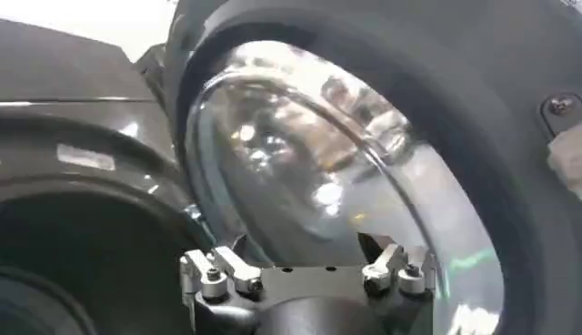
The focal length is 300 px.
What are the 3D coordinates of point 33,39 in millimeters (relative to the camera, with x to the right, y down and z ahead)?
(-378, -193, 437)

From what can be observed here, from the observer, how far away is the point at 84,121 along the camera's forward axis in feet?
1.441

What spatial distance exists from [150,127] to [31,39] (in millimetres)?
204

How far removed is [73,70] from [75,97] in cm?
5.8

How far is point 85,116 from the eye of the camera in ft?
1.473

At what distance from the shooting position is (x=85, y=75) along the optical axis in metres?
0.488

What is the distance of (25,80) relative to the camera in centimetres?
39.4

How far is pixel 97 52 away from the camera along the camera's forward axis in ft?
1.772

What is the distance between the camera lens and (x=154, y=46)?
717mm

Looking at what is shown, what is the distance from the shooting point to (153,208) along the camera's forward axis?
0.468m

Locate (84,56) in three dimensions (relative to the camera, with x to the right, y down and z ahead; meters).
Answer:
(-0.353, -0.195, 0.506)

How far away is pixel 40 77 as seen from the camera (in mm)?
415

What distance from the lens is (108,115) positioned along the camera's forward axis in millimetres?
490

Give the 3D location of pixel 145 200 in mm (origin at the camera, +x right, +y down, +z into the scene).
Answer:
(-226, 45, 460)
